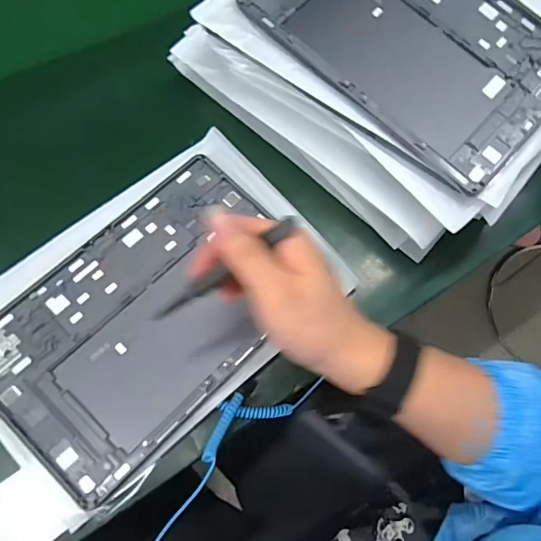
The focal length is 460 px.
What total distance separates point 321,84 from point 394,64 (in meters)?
0.064

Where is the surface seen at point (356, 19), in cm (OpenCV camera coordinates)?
(7.6, -21.0, 38.5)

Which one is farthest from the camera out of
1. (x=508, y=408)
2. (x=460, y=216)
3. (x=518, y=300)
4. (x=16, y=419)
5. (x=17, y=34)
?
(x=518, y=300)

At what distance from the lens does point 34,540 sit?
0.355 metres

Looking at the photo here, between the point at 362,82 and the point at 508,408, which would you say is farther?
the point at 362,82

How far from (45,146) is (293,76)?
24.9 centimetres

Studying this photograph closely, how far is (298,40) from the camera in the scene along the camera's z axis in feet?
1.257

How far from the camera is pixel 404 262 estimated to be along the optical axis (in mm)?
407

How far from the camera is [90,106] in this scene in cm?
49.1

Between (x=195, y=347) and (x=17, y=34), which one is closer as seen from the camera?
(x=195, y=347)

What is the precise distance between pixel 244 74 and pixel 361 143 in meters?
0.115

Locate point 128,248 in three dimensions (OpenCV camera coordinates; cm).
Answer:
(-11.5, -1.8, 42.3)

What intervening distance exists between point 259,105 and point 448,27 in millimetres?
175

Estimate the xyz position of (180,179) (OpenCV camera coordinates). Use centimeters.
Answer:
(-7.5, -8.2, 44.0)

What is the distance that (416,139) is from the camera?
349 millimetres

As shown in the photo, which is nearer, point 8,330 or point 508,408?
point 508,408

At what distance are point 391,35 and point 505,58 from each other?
98 millimetres

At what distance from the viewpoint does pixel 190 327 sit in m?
0.388

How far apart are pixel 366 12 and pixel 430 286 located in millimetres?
243

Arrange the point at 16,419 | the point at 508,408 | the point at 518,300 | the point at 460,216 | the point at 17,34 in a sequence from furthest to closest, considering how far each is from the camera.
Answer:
1. the point at 518,300
2. the point at 17,34
3. the point at 16,419
4. the point at 460,216
5. the point at 508,408

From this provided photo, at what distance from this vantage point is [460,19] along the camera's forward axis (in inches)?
14.74

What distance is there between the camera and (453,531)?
347 millimetres

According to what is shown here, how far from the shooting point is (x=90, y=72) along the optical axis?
499mm
